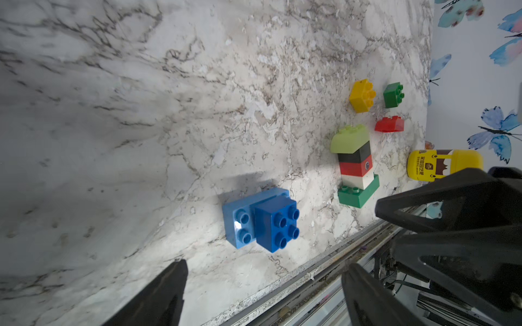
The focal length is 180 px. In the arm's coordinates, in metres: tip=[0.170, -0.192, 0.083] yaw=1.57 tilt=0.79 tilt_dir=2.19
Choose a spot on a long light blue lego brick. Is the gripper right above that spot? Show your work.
Long light blue lego brick: pixel (238, 211)
Spot straight below the gripper: (206, 227)
Offset right in the picture ≈ 0.017 m
Offset up in the picture ≈ 0.015 m
Picture right, in the arm's axes = (cos(yaw), sin(yaw)) = (cos(1.57), sin(1.57)) = (0.001, 1.000)
Picture up, in the arm's axes = (-sin(yaw), cos(yaw)) = (-1.000, 0.001)
Move = offset right × picture right + offset up × picture up = 0.017 × (0.001, 1.000) + 0.015 × (-1.000, 0.001) = (-0.015, 0.017) m
Goal = tip + move = (0.170, -0.192) + (-0.015, 0.017) = (0.155, -0.175) m
Distance to move = √((-0.015)² + 0.017²) = 0.023 m
Lined up (within 0.02 m)? 0.023 ≥ 0.02, so no
